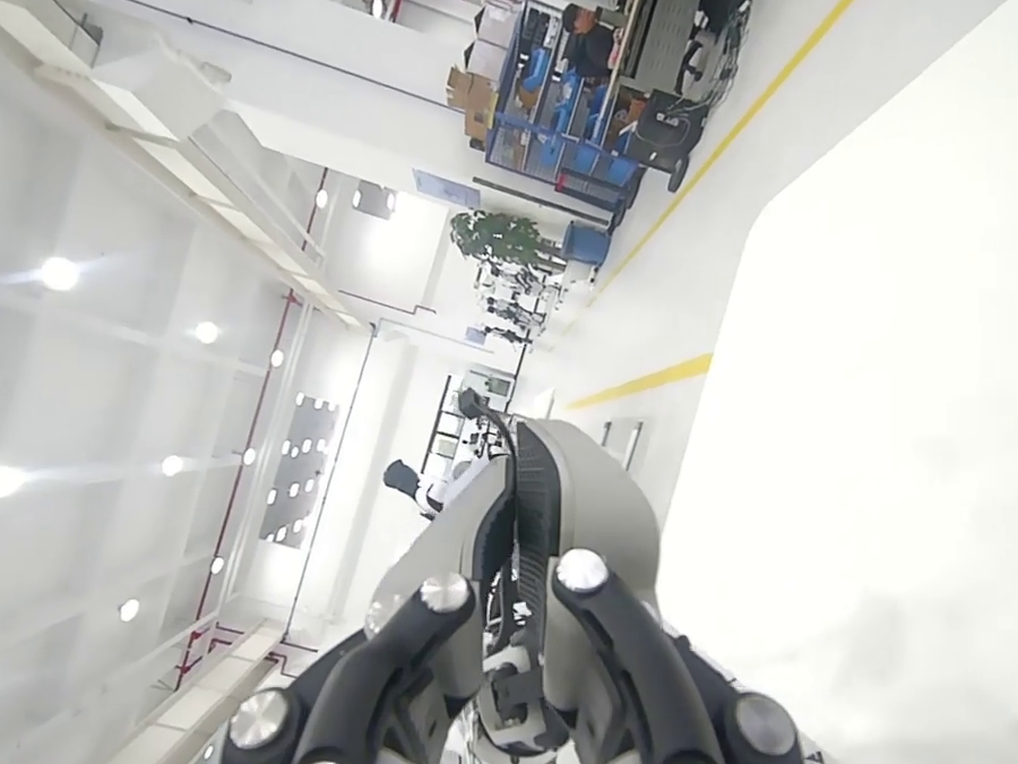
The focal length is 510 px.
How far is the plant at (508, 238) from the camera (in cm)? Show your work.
Actual size ~ 95.5 cm
Edges: (452, 233), (542, 241)
Apparent size = sqrt((542 - 452)**2 + (241 - 233)**2) = 90 px
Distance = focal length * actual size / apparent size = 510 * 95.5 / 90 = 541.2 cm
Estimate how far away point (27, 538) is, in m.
4.394
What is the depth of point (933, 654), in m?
0.305
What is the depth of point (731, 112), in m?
2.974
